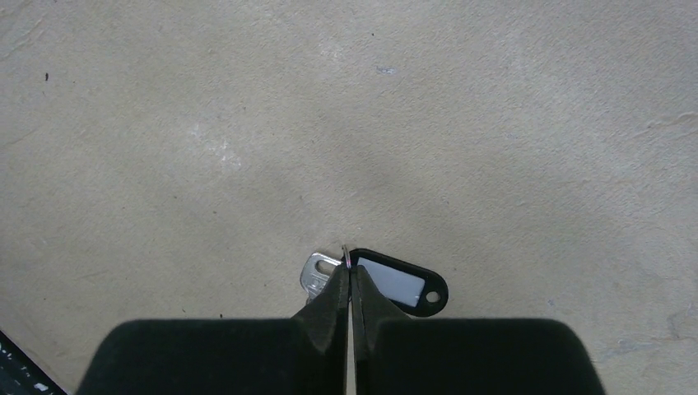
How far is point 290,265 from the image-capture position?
161 millimetres

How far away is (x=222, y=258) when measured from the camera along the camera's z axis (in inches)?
6.51

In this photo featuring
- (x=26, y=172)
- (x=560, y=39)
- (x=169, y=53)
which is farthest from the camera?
(x=26, y=172)

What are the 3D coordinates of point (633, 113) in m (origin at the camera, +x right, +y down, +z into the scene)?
(0.103, -0.033, 0.132)

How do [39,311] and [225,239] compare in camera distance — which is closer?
[225,239]

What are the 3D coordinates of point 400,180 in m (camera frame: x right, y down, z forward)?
(0.018, -0.009, 0.148)

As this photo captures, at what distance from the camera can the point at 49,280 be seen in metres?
0.181

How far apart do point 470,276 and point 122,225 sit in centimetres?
16.2

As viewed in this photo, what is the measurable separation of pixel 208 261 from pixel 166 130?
0.203 ft

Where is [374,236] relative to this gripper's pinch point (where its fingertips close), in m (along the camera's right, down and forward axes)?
(0.010, -0.011, 0.005)

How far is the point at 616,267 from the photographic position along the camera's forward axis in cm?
14.3

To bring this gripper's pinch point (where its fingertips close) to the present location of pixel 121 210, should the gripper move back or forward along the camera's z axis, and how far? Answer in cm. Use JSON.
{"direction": "forward", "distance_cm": 1.9}

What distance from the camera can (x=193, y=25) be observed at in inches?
5.77

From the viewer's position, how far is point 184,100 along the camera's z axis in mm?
153

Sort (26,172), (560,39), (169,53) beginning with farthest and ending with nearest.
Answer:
(26,172)
(169,53)
(560,39)

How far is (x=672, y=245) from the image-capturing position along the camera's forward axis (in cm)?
13.9

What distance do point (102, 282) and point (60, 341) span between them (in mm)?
46

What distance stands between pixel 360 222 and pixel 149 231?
101 mm

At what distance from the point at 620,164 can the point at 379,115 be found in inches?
3.71

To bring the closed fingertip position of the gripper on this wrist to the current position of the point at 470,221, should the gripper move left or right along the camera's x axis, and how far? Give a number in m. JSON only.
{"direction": "right", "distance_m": 0.049}

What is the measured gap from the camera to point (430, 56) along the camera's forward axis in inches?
5.39

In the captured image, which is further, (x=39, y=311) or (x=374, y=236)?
(x=39, y=311)

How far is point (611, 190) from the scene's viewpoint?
0.452 ft

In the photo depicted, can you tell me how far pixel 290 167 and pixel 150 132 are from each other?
0.216ft

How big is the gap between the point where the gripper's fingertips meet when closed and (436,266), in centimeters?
3.7

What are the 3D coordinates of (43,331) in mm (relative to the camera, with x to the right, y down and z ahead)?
(-166, 68, 187)

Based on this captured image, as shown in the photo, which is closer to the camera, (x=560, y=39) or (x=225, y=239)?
(x=560, y=39)
